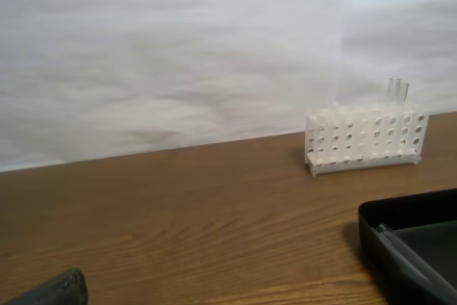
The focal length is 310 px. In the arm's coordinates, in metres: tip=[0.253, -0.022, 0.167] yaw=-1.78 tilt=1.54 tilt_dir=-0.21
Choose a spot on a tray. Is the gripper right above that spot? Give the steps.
Tray: at (435, 196)
Going straight down, the gripper lands: below the image
Offset right in the image ≈ 0.205 m
Offset up in the image ≈ 0.247 m
Image right, in the arm's axes = (cos(yaw), sin(yaw)) = (cos(-1.78), sin(-1.78)) = (-0.208, -0.978)
Image up, in the arm's axes = (-sin(yaw), cos(yaw)) = (0.978, -0.208)
Move = offset right × image right + offset up × image up = 0.205 × (-0.208, -0.978) + 0.247 × (0.978, -0.208) = (0.199, -0.252) m
Goal = tip + move = (0.253, -0.022) + (0.199, -0.252) = (0.452, -0.274) m
Length of the move = √(0.199² + (-0.252)²) = 0.321 m
Lined up (within 0.02 m)? 0.321 ≥ 0.02, so no
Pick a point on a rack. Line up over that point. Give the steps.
Rack: at (365, 139)
Going straight down, the gripper lands: below the image
Offset right in the image ≈ 0.165 m
Offset up in the image ≈ 0.386 m
Image right, in the arm's axes = (cos(yaw), sin(yaw)) = (cos(-1.78), sin(-1.78)) = (-0.208, -0.978)
Image up, in the arm's axes = (-sin(yaw), cos(yaw)) = (0.978, -0.208)
Move = offset right × image right + offset up × image up = 0.165 × (-0.208, -0.978) + 0.386 × (0.978, -0.208) = (0.343, -0.242) m
Goal = tip + move = (0.253, -0.022) + (0.343, -0.242) = (0.596, -0.264) m
Length of the move = √(0.343² + (-0.242)²) = 0.420 m
Lined up before the move (within 0.02 m)? 0.420 ≥ 0.02, so no
